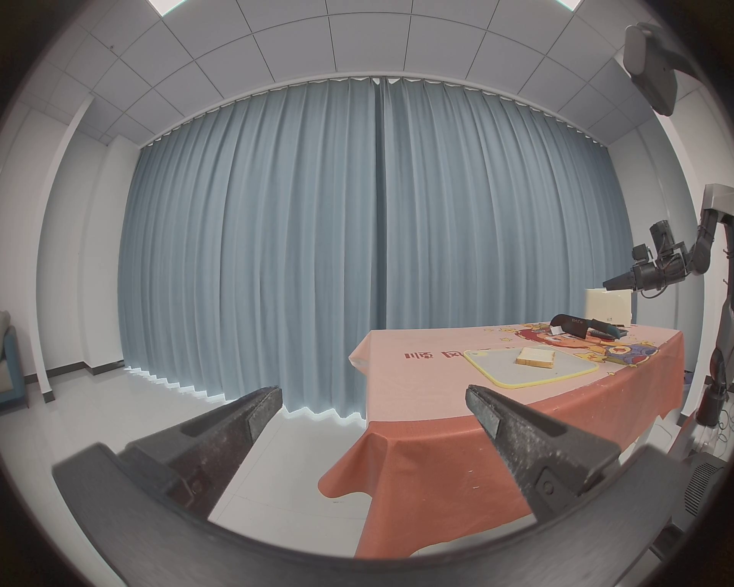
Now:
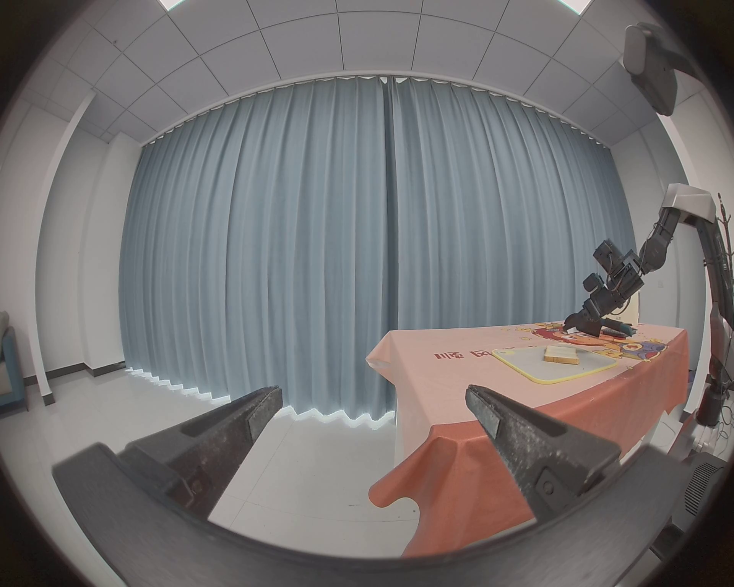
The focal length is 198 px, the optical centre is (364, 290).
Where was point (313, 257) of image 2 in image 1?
[304, 258]
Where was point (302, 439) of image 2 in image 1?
[292, 436]
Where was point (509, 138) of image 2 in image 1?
[501, 137]
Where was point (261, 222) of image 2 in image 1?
[254, 224]
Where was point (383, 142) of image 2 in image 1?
[373, 143]
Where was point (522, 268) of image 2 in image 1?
[513, 268]
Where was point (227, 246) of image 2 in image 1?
[221, 247]
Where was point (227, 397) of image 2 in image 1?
[222, 395]
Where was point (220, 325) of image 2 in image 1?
[214, 324]
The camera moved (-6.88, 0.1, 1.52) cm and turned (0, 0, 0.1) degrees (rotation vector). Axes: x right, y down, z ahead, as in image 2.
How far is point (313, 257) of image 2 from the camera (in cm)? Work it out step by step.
Match in image 1: (304, 258)
Lens distortion: small
Without the rotation = (304, 258) rotated by (0, 0, -0.1) degrees = (304, 258)
Disparity in x = 304 - 313 = -9 px, too small to triangulate
Depth by eye: about 127.6 cm
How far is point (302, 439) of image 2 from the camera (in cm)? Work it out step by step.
Match in image 1: (292, 436)
Lens distortion: too large to triangulate
Depth by eye: about 102.2 cm
